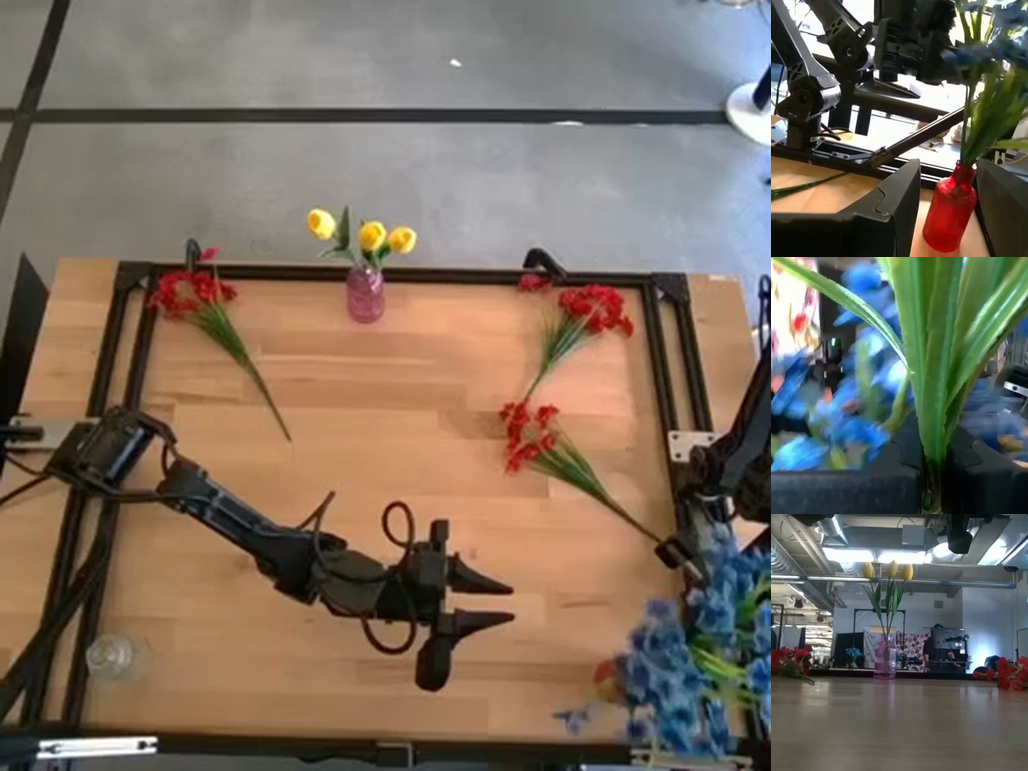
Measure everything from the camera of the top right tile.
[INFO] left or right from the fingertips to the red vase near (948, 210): right
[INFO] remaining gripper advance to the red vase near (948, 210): 14.4 cm
